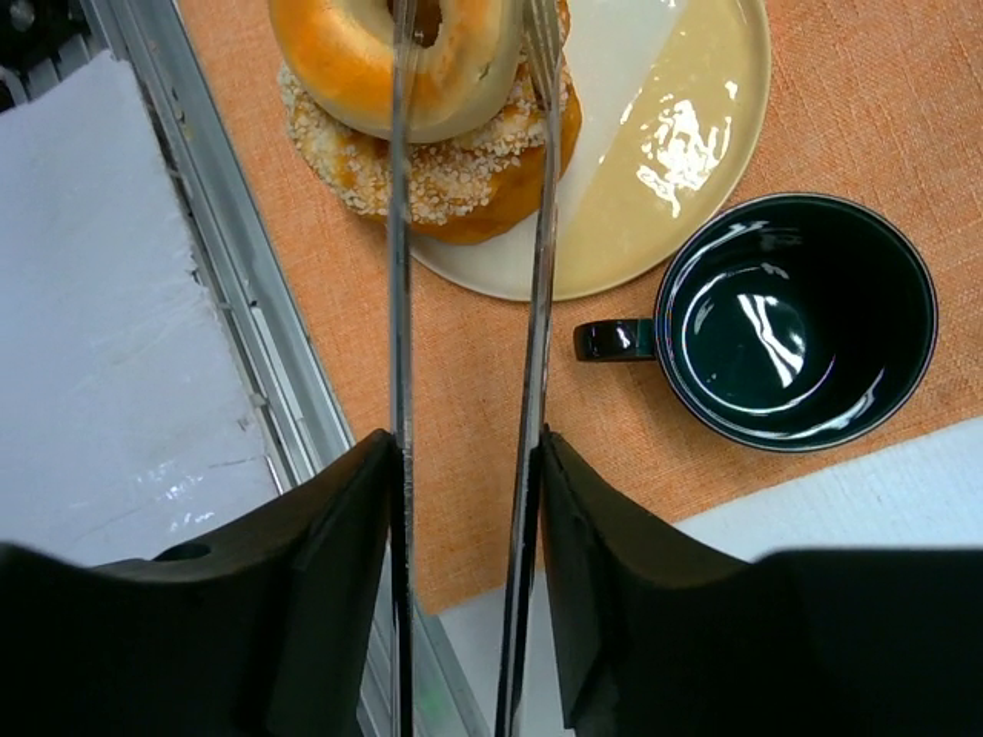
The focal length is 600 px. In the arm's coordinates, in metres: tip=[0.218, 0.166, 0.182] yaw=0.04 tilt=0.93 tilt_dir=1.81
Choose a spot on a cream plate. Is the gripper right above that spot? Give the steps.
Cream plate: pixel (676, 138)
Going straight down, the gripper lands at: (563, 414)
Error right in the picture ≈ 0.056 m
Error up in the picture ≈ 0.133 m
Picture right, in the arm's axes = (cos(yaw), sin(yaw)) = (cos(0.04), sin(0.04)) = (0.999, 0.040)
Picture up, in the arm's axes = (-sin(yaw), cos(yaw)) = (-0.040, 0.999)
Move = error right × picture right + error up × picture up = 0.056 × (0.999, 0.040) + 0.133 × (-0.040, 0.999) = (0.051, 0.135) m
Target = tip + move = (0.218, 0.166) + (0.051, 0.135) = (0.269, 0.301) m
Length of the move = √(0.051² + 0.135²) = 0.144 m
Lined up (within 0.02 m)? 0.144 ≥ 0.02, so no
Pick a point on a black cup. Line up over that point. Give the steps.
Black cup: pixel (796, 320)
Going straight down, the gripper lands at: (563, 414)
Error right in the picture ≈ 0.109 m
Error up in the picture ≈ 0.045 m
Picture right, in the arm's axes = (cos(yaw), sin(yaw)) = (cos(0.04), sin(0.04)) = (0.999, 0.040)
Picture up, in the arm's axes = (-sin(yaw), cos(yaw)) = (-0.040, 0.999)
Move = error right × picture right + error up × picture up = 0.109 × (0.999, 0.040) + 0.045 × (-0.040, 0.999) = (0.107, 0.049) m
Target = tip + move = (0.218, 0.166) + (0.107, 0.049) = (0.325, 0.215) m
Length of the move = √(0.107² + 0.049²) = 0.118 m
Lined up before the move (within 0.02 m)? 0.118 ≥ 0.02, so no
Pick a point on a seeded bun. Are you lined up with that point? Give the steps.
Seeded bun: pixel (446, 169)
Going straight down, the gripper lands at: (563, 414)
Error right in the picture ≈ -0.033 m
Error up in the picture ≈ 0.099 m
Picture right, in the arm's axes = (cos(yaw), sin(yaw)) = (cos(0.04), sin(0.04)) = (0.999, 0.040)
Picture up, in the arm's axes = (-sin(yaw), cos(yaw)) = (-0.040, 0.999)
Move = error right × picture right + error up × picture up = -0.033 × (0.999, 0.040) + 0.099 × (-0.040, 0.999) = (-0.037, 0.098) m
Target = tip + move = (0.218, 0.166) + (-0.037, 0.098) = (0.181, 0.264) m
Length of the move = √((-0.037)² + 0.098²) = 0.105 m
Lined up (within 0.02 m)? 0.105 ≥ 0.02, so no
